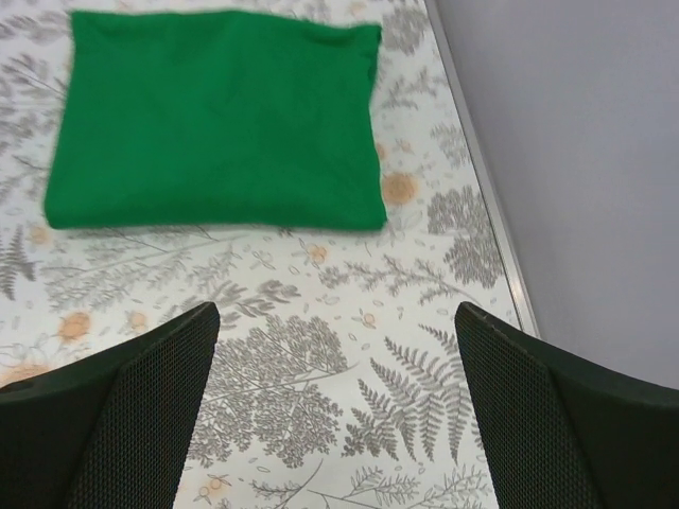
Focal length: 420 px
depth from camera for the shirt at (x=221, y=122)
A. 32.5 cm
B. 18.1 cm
A. 32.5 cm
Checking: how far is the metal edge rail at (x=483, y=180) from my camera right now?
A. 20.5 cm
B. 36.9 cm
B. 36.9 cm
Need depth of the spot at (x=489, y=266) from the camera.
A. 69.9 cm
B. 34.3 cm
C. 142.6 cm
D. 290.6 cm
B. 34.3 cm
